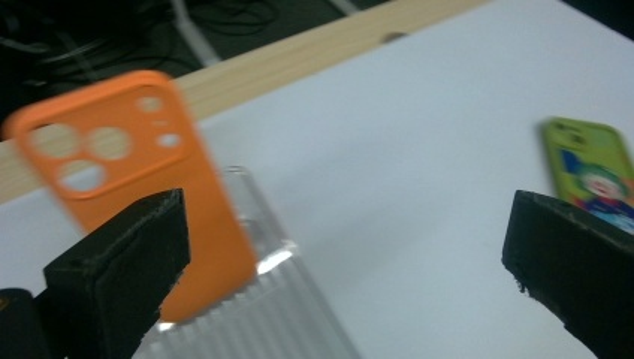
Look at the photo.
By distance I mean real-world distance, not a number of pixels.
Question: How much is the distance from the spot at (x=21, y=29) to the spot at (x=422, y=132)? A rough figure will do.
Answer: 1574 mm

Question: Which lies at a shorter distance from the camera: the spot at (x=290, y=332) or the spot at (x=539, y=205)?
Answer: the spot at (x=539, y=205)

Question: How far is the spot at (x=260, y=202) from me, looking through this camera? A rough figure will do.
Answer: 274 mm

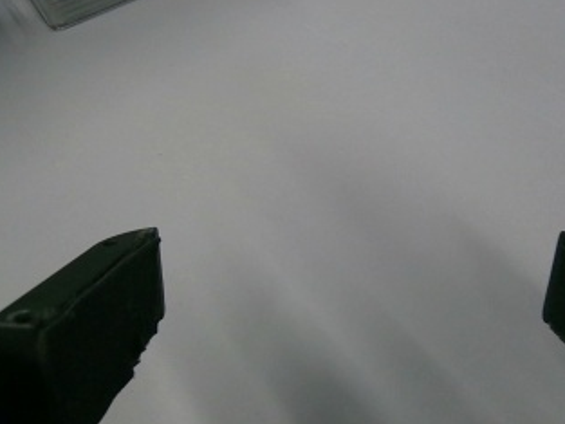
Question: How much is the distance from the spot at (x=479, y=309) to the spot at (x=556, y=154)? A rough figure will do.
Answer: 85 mm

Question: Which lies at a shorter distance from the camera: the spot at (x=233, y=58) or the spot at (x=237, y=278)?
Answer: the spot at (x=237, y=278)

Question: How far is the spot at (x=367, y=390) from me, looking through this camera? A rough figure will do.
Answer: 125 mm

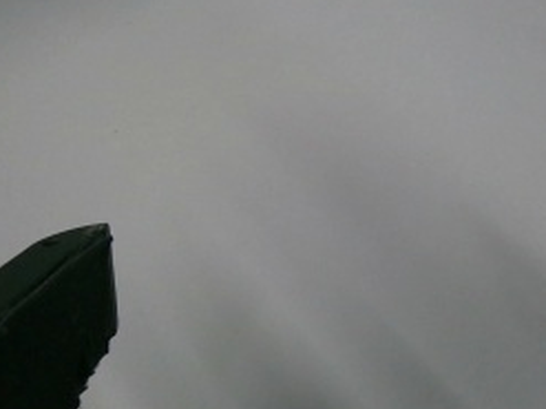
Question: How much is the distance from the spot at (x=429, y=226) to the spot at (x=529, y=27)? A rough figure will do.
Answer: 114 mm

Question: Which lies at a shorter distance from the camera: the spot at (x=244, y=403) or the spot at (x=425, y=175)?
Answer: the spot at (x=244, y=403)

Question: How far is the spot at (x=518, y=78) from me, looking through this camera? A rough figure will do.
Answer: 187 mm

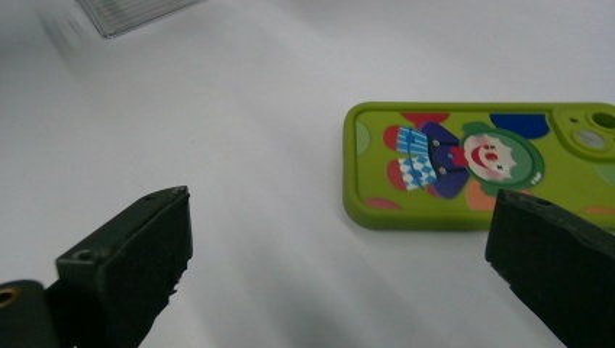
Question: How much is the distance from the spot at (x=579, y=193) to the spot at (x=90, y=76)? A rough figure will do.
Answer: 313 mm

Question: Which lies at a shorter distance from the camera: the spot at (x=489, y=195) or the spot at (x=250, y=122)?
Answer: the spot at (x=489, y=195)

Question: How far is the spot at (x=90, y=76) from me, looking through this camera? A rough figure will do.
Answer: 237 mm

